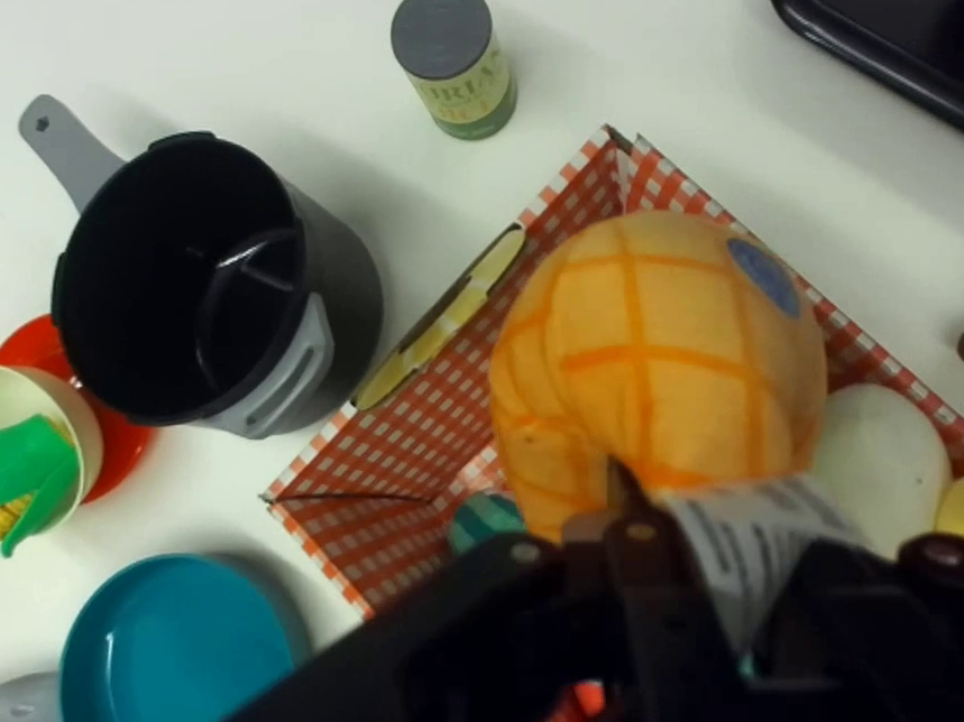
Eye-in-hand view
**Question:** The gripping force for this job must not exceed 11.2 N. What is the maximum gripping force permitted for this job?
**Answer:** 11.2 N

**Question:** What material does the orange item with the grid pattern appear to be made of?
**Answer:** Soft plush fabric

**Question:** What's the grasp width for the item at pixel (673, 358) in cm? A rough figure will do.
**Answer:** 6 centimeters

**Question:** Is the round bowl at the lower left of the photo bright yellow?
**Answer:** No, it is teal blue.

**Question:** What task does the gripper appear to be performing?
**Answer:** Moving a plush toy at a checkered box

